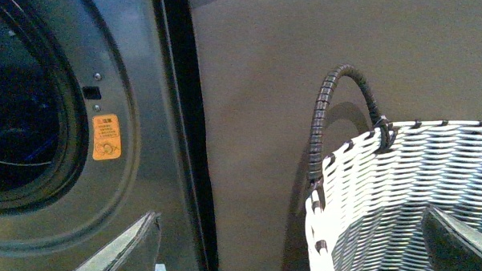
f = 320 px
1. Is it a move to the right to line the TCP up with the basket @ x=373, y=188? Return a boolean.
True
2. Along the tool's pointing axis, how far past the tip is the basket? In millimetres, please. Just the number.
227
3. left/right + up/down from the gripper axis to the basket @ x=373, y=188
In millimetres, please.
right 130 and down 166
